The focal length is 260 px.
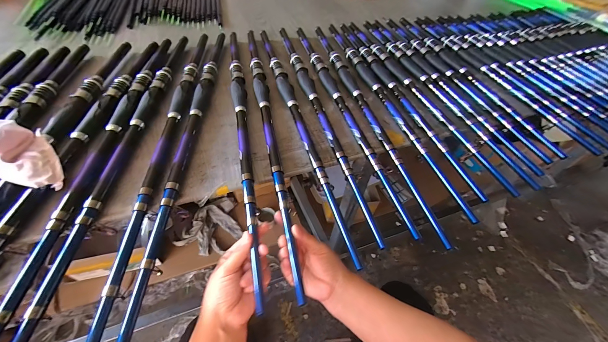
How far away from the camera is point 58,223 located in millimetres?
334

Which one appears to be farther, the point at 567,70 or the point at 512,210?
the point at 512,210

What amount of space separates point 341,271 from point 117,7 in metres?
0.951

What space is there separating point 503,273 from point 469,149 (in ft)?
3.480

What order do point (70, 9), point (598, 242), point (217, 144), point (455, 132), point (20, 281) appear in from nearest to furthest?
point (20, 281) < point (217, 144) < point (455, 132) < point (70, 9) < point (598, 242)

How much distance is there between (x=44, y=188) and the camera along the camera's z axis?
14.34 inches

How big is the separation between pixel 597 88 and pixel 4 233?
1.267 m

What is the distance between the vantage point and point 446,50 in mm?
765

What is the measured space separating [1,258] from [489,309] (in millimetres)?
1445

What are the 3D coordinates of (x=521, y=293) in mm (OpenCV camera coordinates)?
(958, 539, 1139)

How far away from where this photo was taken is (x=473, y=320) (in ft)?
3.456

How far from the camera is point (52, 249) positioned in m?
0.324

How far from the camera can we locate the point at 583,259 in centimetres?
131.8

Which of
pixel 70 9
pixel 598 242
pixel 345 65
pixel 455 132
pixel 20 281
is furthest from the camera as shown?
pixel 598 242

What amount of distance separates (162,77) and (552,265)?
1789 millimetres

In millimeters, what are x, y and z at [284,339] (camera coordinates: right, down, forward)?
(-74, 628, 968)

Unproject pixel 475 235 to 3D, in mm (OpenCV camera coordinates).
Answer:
(857, 325, 1296)

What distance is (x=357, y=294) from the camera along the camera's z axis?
353 millimetres

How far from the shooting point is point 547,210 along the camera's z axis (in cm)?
143.8

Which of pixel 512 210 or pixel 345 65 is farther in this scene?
pixel 512 210

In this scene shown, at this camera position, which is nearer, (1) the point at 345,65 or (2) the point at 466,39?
(1) the point at 345,65

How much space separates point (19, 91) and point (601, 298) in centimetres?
212.9

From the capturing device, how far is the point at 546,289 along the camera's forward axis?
1166 mm
